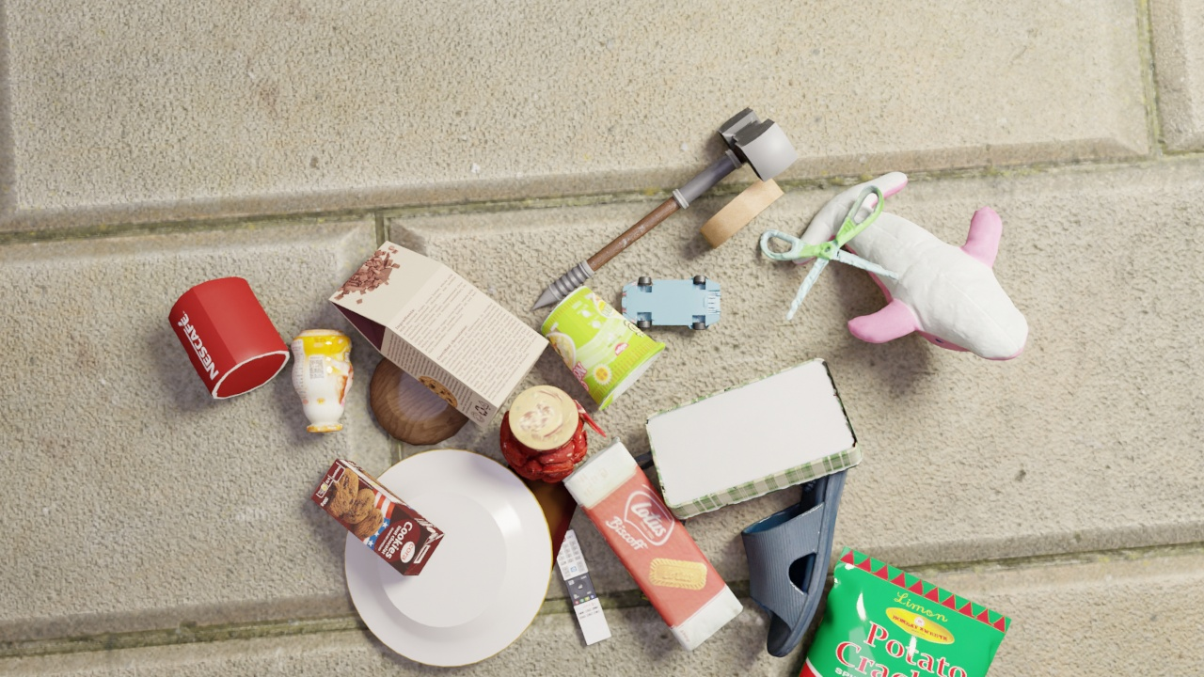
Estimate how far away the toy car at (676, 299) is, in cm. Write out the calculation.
Opposite edges: (620, 302), (720, 302)
Actual span ~ 11.1 cm
Span in the image = 720 - 620 = 100 px
Focal length ~ 860 px
Depth = focal length * actual span / span in the image = 860 * 11.1 / 100 = 95.5 cm
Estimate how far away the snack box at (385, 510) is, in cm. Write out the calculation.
Opposite edges: (324, 475), (429, 557)
Actual span ~ 14.0 cm
Span in the image = sqrt((429 - 324)**2 + (557 - 475)**2) = 133 px
Depth = focal length * actual span / span in the image = 860 * 14.0 / 133 = 90.5 cm
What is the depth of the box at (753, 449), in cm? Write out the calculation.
Opposite edges: (657, 476), (845, 410)
Actual span ~ 20.7 cm
Span in the image = sqrt((845 - 657)**2 + (476 - 410)**2) = 199 px
Depth = focal length * actual span / span in the image = 860 * 20.7 / 199 = 89.5 cm
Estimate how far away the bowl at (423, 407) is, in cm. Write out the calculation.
Opposite edges: (374, 369), (458, 432)
Actual span ~ 11.4 cm
Span in the image = sqrt((458 - 374)**2 + (432 - 369)**2) = 105 px
Depth = focal length * actual span / span in the image = 860 * 11.4 / 105 = 93.4 cm
